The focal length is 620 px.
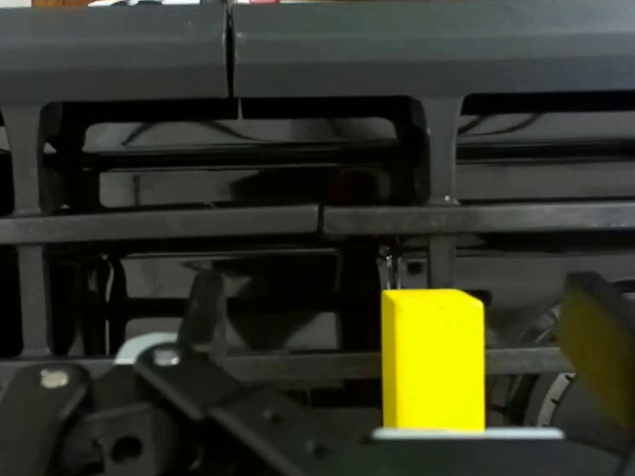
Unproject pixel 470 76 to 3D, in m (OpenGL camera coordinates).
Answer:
(0.053, 0.056, -0.219)

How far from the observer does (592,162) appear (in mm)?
263

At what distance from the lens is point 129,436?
11.4cm

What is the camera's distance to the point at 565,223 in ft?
0.73

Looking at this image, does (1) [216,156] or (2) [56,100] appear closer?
(2) [56,100]

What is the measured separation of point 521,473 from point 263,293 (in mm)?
166

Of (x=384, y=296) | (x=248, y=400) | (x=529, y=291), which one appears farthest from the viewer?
(x=529, y=291)

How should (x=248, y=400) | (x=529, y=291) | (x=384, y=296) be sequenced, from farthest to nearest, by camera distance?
(x=529, y=291), (x=384, y=296), (x=248, y=400)

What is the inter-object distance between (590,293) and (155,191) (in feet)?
0.55

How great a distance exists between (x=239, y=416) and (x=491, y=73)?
0.554ft

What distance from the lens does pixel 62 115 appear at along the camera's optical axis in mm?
228

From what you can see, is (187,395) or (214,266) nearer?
(187,395)

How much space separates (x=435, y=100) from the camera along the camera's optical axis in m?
0.22

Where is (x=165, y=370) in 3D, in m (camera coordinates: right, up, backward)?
(-0.027, -0.023, -0.109)

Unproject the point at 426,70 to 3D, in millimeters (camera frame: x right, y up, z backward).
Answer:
(37, 58, -217)

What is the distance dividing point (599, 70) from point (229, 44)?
12.9cm

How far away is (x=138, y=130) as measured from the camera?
240 mm

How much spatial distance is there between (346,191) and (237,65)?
2.80 inches

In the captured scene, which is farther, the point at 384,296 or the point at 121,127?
the point at 121,127

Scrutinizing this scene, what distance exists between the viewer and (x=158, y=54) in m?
0.21

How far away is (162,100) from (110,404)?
0.13 m

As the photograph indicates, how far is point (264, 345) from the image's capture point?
251 millimetres

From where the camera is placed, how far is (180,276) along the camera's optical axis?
0.25 meters
